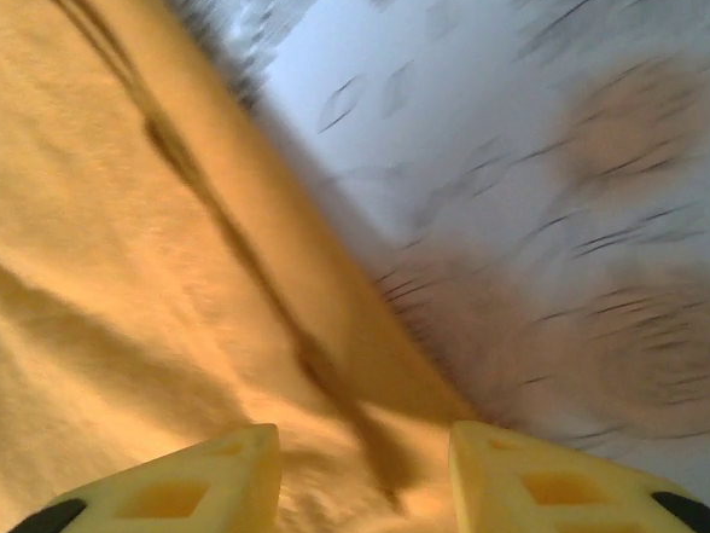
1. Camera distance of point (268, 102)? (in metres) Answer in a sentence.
The camera is separated from point (268, 102) by 0.111 m.
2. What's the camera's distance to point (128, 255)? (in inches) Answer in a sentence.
The camera sees point (128, 255) at a depth of 5.1 in.
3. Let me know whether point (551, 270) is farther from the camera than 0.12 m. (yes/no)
No.
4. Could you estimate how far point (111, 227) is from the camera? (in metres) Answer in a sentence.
Point (111, 227) is at a depth of 0.130 m.
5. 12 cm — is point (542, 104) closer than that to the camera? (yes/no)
Yes.
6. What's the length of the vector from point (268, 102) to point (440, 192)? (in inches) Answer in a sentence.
Taking depth into account, point (268, 102) and point (440, 192) are 1.9 in apart.
